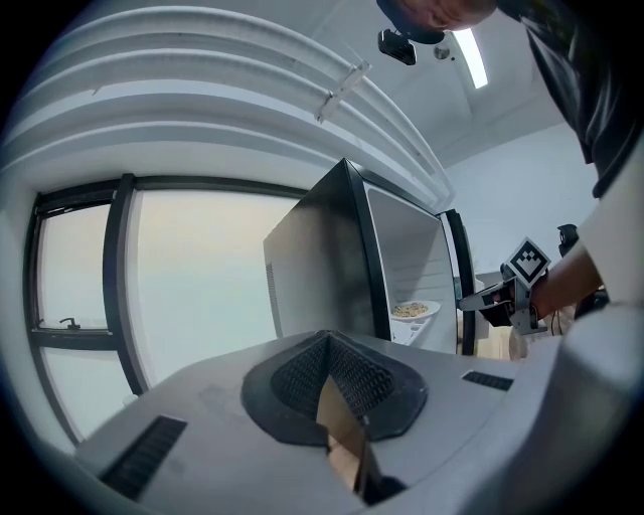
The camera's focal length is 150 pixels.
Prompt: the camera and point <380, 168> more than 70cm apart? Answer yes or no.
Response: yes

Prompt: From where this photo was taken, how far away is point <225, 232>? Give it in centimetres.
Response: roughly 80.6cm

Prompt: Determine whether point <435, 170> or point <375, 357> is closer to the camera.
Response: point <375, 357>

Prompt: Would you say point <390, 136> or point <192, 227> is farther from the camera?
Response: point <390, 136>

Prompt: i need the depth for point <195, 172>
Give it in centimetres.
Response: roughly 67.1cm

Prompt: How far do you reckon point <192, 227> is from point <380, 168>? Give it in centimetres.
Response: roughly 159.7cm

